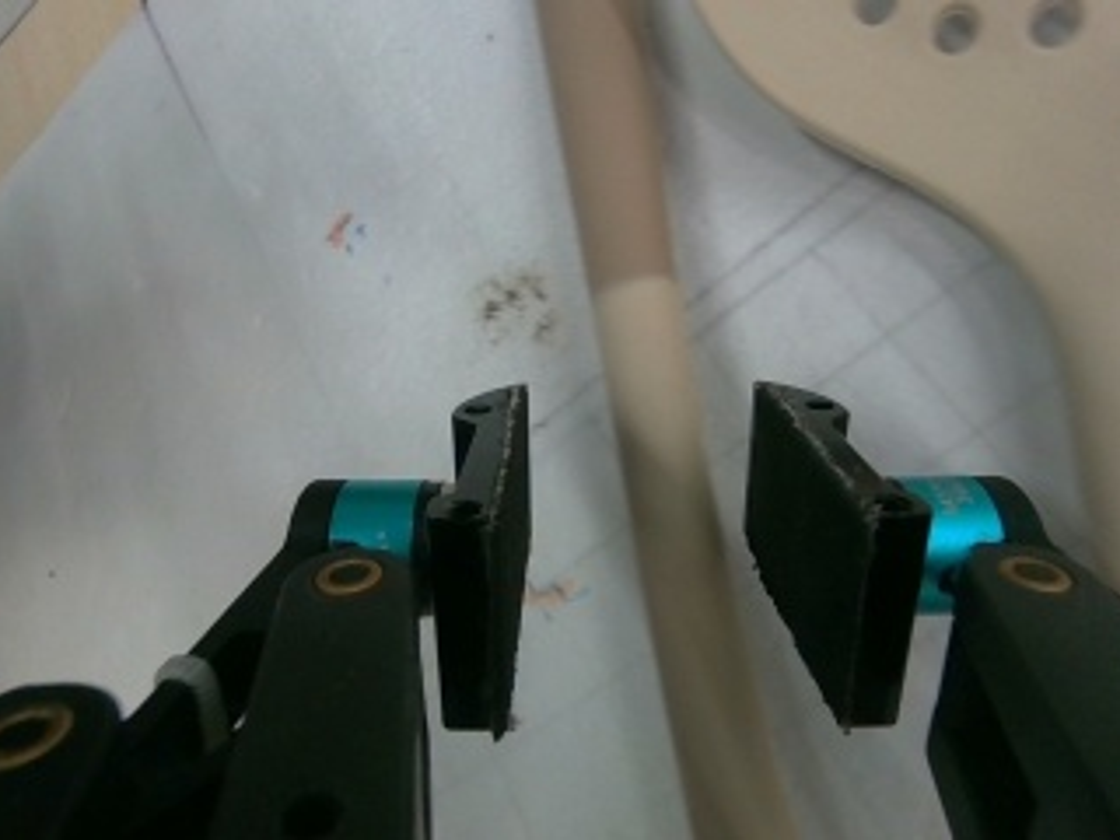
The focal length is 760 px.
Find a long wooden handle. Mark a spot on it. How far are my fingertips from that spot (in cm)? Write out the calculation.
Where the fingertips would meet: at (624, 462), depth ≈ 11.2 cm
Long wooden handle: at (659, 376), depth ≈ 10.9 cm
Forward = object depth - fingertip depth = 10.9 - 11.2 = -0.3 cm
Right of the fingertips ≈ 0.5 cm
Down from the fingertips ≈ -1.2 cm
Distance = sqrt(forward^2 + right^2 + down^2) = sqrt((-0.3)^2 + 0.5^2 + (-1.2)^2) = 1.3 cm
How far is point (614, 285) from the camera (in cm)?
11.8
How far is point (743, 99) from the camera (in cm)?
14.0
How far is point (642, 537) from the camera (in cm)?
10.1
